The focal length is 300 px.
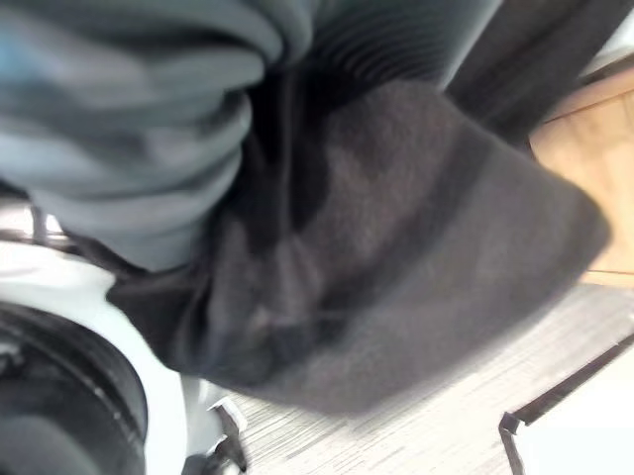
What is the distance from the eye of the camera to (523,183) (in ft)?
0.252

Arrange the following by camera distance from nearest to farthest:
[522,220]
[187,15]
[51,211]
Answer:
[187,15], [51,211], [522,220]

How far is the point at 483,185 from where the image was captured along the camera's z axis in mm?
74

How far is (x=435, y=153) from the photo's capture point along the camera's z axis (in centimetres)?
7.3

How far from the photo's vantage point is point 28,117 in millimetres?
48

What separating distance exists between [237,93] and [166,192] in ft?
0.086

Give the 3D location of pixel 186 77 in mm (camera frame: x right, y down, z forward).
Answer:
(-20, -28, 49)

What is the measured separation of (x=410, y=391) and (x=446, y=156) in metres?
0.070

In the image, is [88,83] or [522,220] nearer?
[88,83]

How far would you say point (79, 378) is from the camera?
0.130 m

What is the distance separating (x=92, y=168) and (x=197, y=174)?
1.9 cm

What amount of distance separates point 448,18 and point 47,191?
89mm

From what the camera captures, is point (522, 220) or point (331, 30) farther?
point (522, 220)

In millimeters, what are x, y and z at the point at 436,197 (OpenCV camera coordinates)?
(31, -13, 73)

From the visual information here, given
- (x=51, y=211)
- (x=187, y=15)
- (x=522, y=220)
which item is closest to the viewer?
(x=187, y=15)

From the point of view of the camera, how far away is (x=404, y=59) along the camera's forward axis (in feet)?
0.220

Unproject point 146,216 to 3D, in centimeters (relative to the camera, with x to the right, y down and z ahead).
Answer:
(-3.7, -0.7, 6.8)

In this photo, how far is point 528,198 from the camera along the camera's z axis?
0.083m

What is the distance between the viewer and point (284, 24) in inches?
2.03

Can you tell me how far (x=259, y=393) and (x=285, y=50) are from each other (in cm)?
8.7

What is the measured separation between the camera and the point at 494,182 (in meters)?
0.074

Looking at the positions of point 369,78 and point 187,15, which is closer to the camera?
point 187,15
